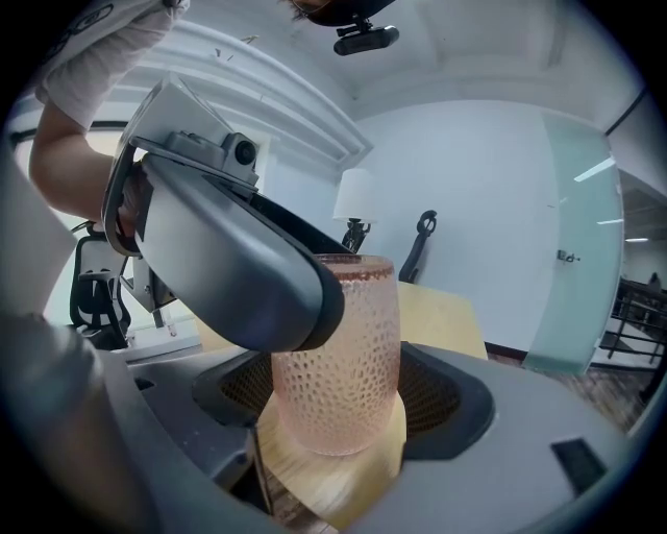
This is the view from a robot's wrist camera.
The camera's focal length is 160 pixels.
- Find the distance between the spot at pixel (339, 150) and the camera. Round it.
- roughly 165 centimeters
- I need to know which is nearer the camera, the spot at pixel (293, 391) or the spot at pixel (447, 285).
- the spot at pixel (293, 391)
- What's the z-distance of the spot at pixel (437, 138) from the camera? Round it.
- roughly 109 centimeters
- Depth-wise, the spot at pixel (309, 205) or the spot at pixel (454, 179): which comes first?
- the spot at pixel (454, 179)
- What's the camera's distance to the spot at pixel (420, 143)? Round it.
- roughly 119 centimeters
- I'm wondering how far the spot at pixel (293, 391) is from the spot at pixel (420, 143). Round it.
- roughly 188 centimeters
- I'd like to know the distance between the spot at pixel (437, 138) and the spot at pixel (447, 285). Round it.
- roughly 138 centimeters
